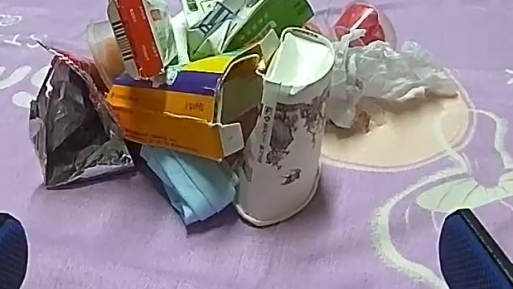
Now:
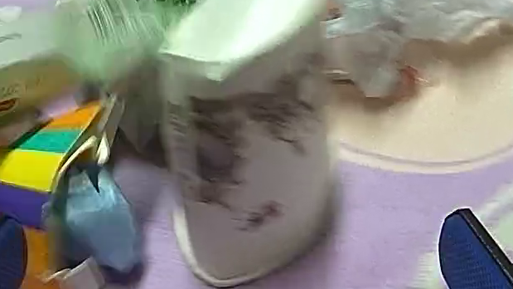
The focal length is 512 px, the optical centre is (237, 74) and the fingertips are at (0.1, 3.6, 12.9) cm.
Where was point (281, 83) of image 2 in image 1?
[315, 101]
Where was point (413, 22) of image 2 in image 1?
[367, 83]
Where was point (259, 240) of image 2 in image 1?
[288, 193]
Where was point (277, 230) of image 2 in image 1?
[297, 188]
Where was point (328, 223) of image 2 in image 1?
[316, 195]
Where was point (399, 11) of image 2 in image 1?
[360, 75]
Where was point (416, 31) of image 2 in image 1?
[368, 91]
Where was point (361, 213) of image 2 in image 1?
[336, 190]
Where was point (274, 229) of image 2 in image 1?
[296, 187]
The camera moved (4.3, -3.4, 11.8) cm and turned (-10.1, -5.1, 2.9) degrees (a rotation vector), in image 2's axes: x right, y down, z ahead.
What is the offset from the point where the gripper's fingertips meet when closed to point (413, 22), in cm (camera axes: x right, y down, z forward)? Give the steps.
In image 1: (367, 83)
Lens distortion: too large to triangulate
Estimated depth: about 20.3 cm
Right of the camera: about 7.3 cm
Down from the camera: about -2.2 cm
Offset = (right, down, depth) - fingertips = (7.3, -2.2, 20.3) - (0.1, 3.6, 12.9) = (7.2, -5.8, 7.4) cm
Between the fingers? no
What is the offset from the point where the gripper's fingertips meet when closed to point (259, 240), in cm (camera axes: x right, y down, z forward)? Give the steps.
In image 1: (288, 193)
Lens distortion: small
Corrected for the turn = (288, 193) rotated by (10.1, 5.1, -2.9) degrees = (336, 98)
Parallax in y = 98 - 240 = -142 px
Pixels from centre = 98 - 74 = 24 px
Depth = (focal length * move down - pixels from centre * move ahead) / parallax = (512 * (-3.4) - 24 * 11.8) / (-142) = (-1740.8 - 283.2) / (-142) = -2024 / (-142) = 14.3 cm
Right of the camera: about 0.7 cm
Down from the camera: about 4.8 cm
Offset = (right, down, depth) - fingertips = (0.7, 4.8, 14.3) - (0.1, 3.6, 12.9) = (0.6, 1.2, 1.4) cm
Between the fingers? maybe
